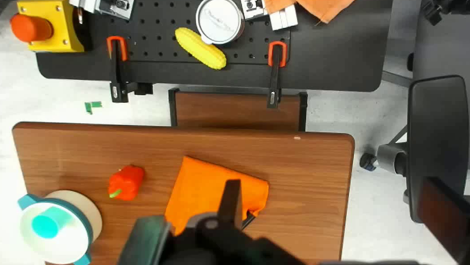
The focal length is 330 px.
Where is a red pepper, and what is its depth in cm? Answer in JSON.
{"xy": [126, 182], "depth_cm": 53.4}
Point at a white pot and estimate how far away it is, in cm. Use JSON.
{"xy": [85, 208], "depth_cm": 58.7}
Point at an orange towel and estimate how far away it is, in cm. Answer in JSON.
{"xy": [209, 184], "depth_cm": 57.6}
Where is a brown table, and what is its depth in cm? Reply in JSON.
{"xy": [310, 195], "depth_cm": 58.1}
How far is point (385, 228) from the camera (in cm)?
143.3
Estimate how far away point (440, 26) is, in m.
0.691
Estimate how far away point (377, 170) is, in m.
1.334
